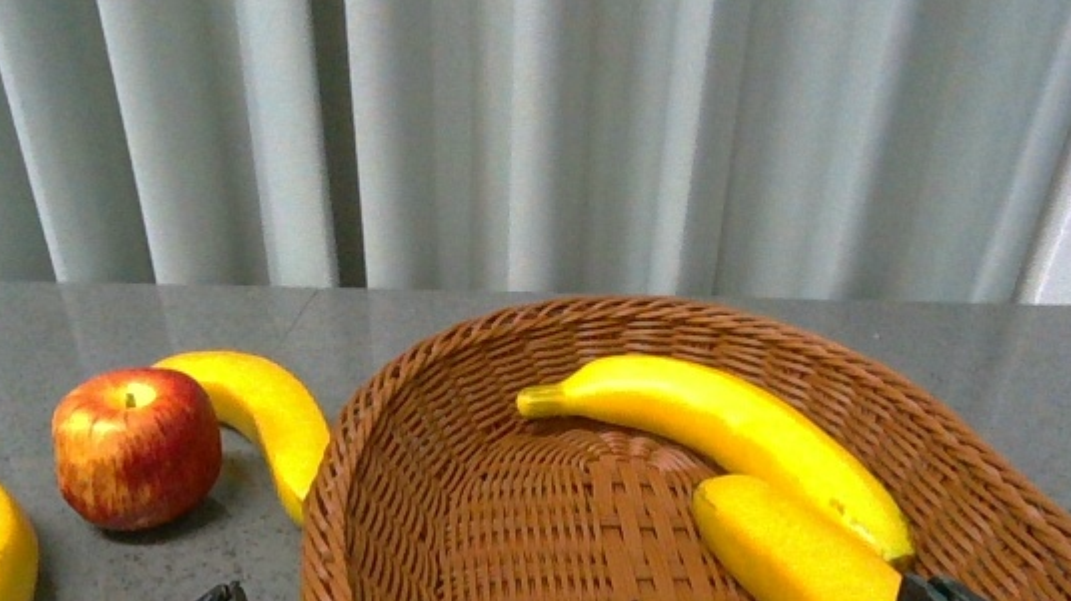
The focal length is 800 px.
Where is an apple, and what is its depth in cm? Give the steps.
Location: (134, 430)
Opposite edges: (136, 368), (136, 530)
Size in pixels = 530 - 368 = 162 px
Physical size ≈ 7.4 cm
Distance from the camera = focal length × physical size / size in pixels = 800 × 7.4 / 162 = 36.5 cm
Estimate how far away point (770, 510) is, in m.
0.308
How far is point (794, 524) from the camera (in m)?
0.298
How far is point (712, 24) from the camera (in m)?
0.544
